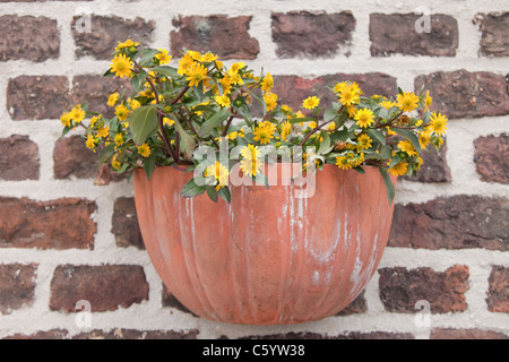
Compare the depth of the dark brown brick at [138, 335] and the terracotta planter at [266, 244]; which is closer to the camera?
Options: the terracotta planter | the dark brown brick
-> the terracotta planter
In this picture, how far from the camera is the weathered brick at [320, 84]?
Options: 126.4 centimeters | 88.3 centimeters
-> 126.4 centimeters
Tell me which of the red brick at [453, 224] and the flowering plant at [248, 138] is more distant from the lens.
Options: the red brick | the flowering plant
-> the red brick
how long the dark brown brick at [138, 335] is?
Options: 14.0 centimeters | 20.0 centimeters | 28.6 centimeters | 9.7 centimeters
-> 20.0 centimeters
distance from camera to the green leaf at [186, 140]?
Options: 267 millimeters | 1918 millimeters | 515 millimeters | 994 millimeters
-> 994 millimeters
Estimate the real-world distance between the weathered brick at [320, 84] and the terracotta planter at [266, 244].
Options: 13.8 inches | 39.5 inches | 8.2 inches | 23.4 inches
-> 13.8 inches
